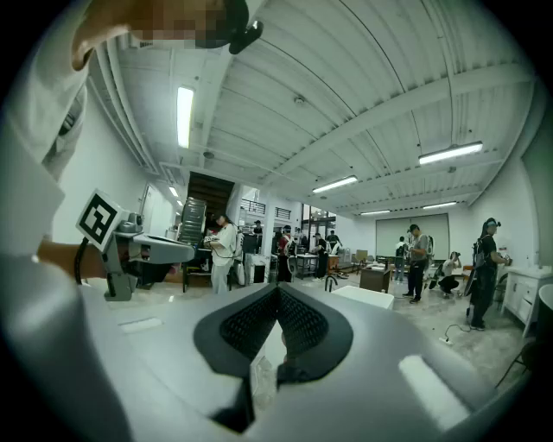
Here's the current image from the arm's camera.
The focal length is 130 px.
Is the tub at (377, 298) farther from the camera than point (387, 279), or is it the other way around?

Point (387, 279) is deeper.

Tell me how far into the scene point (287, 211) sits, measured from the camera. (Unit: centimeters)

It's about 536.2 cm away.

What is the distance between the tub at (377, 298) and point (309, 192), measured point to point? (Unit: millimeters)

Around 3518 mm, point to point.

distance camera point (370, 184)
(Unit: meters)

About 2.805 m.

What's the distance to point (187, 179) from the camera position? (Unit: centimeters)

Somewhere near 313.0 cm.

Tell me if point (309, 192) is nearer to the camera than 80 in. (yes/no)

no

